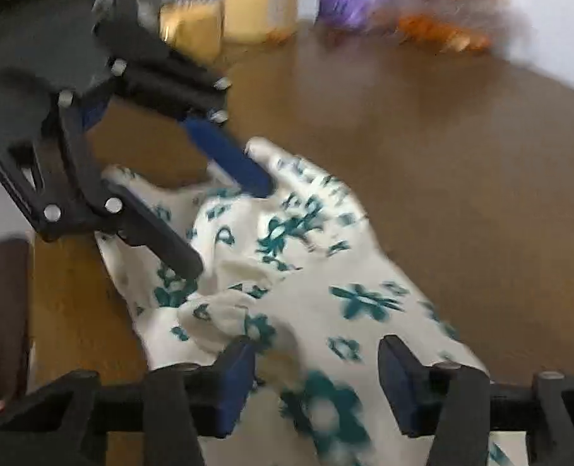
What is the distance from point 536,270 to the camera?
0.886 ft

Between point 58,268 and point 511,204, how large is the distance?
328mm

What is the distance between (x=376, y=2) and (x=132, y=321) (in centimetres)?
88.0

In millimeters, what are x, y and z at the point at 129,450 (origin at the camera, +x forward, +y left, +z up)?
(171, 66, -88)

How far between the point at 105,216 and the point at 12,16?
0.401 feet

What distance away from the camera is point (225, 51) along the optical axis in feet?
2.465

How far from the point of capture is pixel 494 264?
0.906 feet

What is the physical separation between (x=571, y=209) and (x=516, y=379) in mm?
199

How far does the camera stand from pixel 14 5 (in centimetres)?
19.0

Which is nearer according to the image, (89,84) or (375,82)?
(89,84)

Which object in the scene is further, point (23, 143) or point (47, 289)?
point (47, 289)

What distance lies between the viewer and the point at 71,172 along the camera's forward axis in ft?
0.608

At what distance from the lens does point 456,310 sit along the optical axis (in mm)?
243

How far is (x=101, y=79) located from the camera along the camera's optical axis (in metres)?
0.215

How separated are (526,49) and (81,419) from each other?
0.940 meters

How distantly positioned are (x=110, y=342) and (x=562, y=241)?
11.82 inches

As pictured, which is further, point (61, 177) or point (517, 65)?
point (517, 65)

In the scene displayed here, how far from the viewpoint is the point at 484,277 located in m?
0.266

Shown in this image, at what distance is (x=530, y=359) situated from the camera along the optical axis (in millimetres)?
211

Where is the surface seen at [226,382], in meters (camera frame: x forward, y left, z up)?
(0.099, 0.014, -0.033)

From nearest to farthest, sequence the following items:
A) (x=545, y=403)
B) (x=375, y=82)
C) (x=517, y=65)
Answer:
1. (x=545, y=403)
2. (x=375, y=82)
3. (x=517, y=65)

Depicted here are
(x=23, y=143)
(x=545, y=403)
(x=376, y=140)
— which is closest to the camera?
(x=545, y=403)

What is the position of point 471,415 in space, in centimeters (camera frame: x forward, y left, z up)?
(7.6, -3.3, -3.3)
